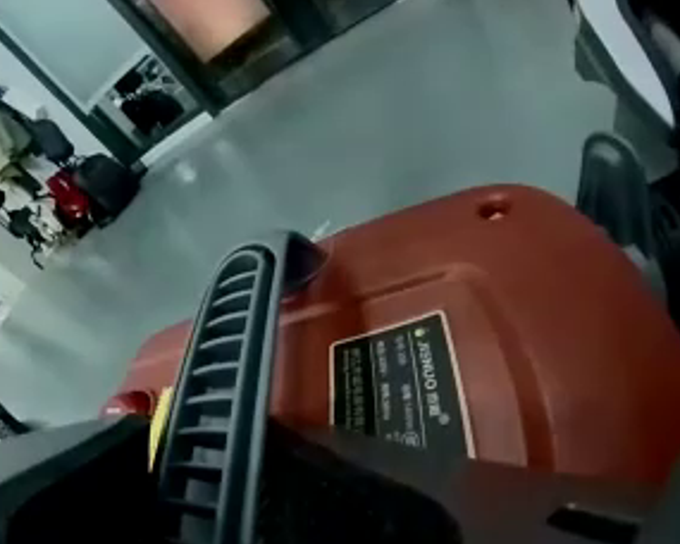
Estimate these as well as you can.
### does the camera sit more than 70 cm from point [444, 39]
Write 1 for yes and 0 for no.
1

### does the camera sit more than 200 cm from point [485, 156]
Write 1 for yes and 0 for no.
0

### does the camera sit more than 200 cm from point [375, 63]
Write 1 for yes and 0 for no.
0

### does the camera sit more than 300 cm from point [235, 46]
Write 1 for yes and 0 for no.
0

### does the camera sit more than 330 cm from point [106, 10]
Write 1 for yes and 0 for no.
0

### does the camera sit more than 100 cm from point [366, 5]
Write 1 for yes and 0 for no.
1

